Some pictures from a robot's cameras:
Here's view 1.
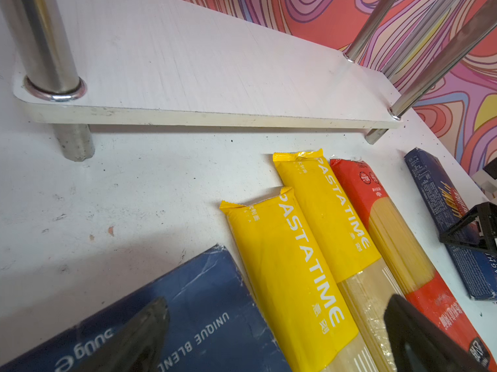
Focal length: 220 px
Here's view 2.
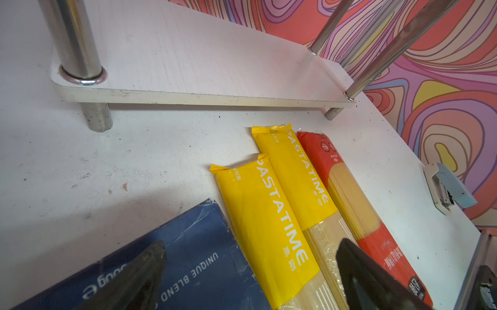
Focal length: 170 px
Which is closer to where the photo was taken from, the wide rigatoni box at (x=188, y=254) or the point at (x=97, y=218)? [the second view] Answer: the wide rigatoni box at (x=188, y=254)
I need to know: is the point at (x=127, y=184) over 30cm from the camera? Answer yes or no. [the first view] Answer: no
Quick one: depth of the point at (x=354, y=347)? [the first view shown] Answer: 17.8cm
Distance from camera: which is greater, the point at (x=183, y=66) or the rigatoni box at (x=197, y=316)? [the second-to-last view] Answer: the point at (x=183, y=66)
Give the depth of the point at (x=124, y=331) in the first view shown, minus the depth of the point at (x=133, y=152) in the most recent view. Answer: -12.1cm
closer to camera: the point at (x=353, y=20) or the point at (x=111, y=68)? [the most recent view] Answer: the point at (x=111, y=68)
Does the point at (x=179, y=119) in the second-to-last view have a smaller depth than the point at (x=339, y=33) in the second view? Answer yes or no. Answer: yes
